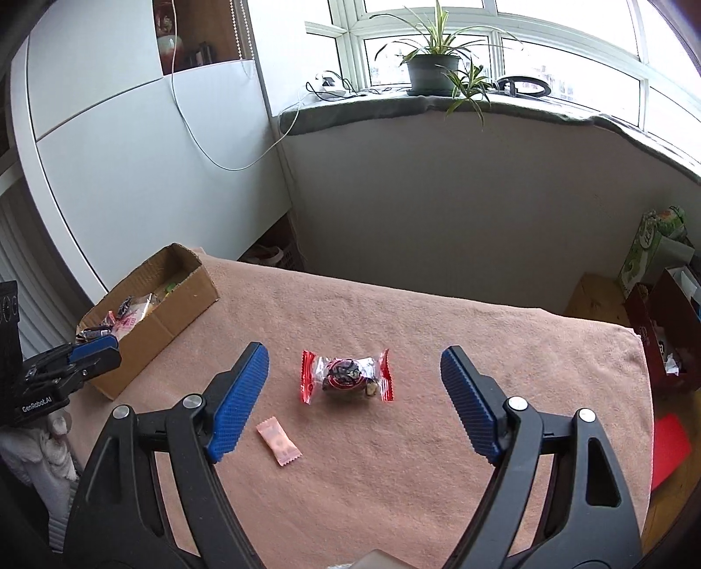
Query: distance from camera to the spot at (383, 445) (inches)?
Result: Around 7.7 in.
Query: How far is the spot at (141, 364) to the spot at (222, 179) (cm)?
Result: Around 48.4 cm.
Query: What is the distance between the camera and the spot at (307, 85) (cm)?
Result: Around 77.9 cm.
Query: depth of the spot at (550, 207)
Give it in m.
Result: Around 0.530 m.
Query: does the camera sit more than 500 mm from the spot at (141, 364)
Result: No.
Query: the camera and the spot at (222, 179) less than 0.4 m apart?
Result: No.
